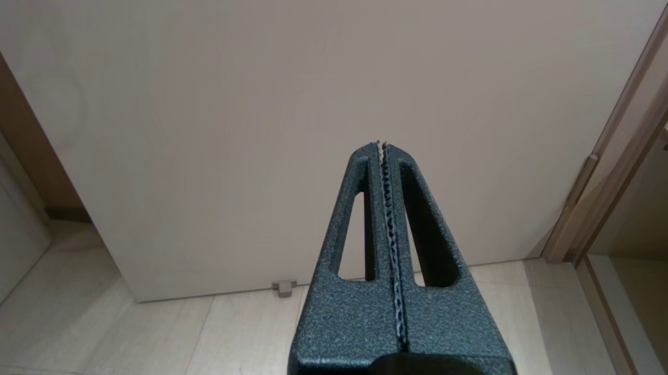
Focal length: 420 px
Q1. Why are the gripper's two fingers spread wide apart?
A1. They aren't; they're closed together.

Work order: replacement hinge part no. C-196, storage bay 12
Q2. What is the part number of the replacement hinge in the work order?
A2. The part number of the replacement hinge is C-196.

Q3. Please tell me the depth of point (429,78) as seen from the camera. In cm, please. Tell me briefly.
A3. Approximately 57.9 cm.

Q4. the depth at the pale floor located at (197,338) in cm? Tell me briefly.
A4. Roughly 80.2 cm.

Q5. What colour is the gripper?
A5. Dark blue-grey

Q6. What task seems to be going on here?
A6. Possibly opening or closing a door

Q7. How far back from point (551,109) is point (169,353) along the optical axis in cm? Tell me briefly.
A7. About 14.6 cm.

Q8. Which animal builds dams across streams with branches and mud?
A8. The beaver

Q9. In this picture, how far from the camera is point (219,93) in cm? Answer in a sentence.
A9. Its depth is about 56.5 cm.

